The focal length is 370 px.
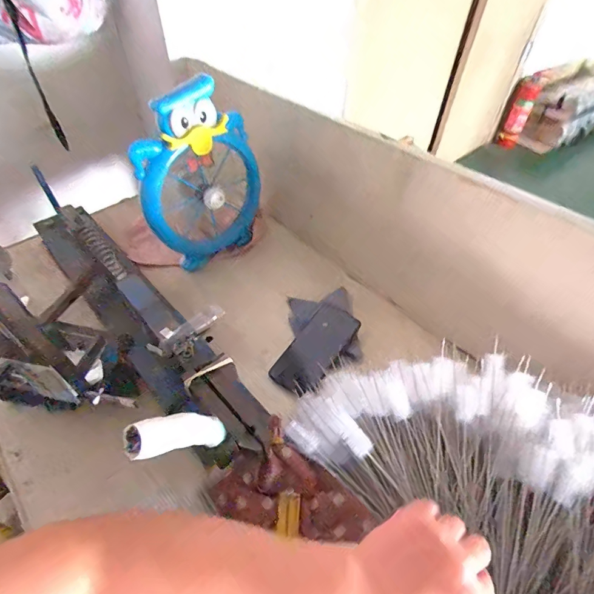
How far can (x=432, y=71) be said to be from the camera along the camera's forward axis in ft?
6.021

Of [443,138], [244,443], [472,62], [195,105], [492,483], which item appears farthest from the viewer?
[443,138]

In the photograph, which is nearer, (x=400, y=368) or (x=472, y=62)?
(x=400, y=368)

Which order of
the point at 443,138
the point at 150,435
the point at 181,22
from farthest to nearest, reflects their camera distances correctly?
the point at 443,138, the point at 181,22, the point at 150,435

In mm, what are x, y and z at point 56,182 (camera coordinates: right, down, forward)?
(-913, -433, 1417)

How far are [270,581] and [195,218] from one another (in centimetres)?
60.4

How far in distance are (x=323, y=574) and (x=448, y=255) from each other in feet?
1.713

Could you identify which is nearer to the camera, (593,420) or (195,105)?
(593,420)

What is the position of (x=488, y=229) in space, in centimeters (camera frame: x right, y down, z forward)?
(29.2, -10.4, 56.6)

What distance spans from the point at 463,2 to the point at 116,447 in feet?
7.084

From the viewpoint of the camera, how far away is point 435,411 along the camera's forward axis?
16.06 inches

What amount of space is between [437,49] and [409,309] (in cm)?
166.3

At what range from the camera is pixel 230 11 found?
0.996m

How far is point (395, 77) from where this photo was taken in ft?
5.412

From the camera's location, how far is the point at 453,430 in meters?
0.406

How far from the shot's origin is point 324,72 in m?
1.430

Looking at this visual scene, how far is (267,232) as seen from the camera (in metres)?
0.782

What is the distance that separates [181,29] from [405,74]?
3.970 ft

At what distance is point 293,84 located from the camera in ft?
4.463

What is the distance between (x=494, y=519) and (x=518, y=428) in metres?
0.101

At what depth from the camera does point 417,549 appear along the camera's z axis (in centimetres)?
26.7

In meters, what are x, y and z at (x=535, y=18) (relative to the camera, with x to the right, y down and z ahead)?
(1.324, -1.546, 2.077)

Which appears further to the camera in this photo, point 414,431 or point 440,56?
point 440,56
